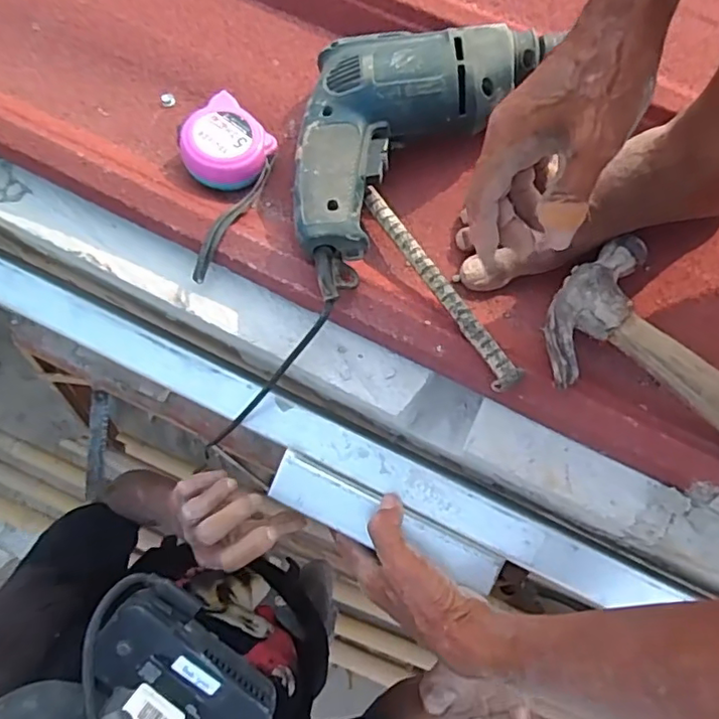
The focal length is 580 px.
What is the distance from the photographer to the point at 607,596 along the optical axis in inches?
17.60

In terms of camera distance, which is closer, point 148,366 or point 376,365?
point 376,365

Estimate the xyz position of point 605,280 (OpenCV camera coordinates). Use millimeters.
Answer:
(175, -56, 414)

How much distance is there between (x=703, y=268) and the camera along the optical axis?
1.493ft

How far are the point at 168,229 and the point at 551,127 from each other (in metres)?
0.28

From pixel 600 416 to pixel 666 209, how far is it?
158 mm

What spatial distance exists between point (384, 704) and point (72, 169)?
0.69m

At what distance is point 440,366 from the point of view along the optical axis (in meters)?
0.42

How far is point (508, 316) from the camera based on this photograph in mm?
444

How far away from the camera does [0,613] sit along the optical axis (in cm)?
56.1

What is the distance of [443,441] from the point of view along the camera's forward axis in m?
0.46

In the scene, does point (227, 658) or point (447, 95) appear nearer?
point (227, 658)

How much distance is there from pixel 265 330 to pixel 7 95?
0.30 m

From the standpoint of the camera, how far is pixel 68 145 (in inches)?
17.67

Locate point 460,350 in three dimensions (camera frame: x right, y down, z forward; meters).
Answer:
(0.072, -0.006, 0.414)

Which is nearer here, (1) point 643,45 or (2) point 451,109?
(1) point 643,45

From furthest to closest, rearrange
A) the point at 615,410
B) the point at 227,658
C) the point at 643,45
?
1. the point at 615,410
2. the point at 227,658
3. the point at 643,45

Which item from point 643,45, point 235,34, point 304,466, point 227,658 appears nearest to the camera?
point 643,45

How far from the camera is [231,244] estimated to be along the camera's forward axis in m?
0.43

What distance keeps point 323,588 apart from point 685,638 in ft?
3.62

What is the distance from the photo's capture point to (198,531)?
459mm

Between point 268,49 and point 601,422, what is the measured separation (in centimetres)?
40.7

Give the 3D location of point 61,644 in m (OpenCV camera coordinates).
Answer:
(-0.281, 0.269, 0.548)
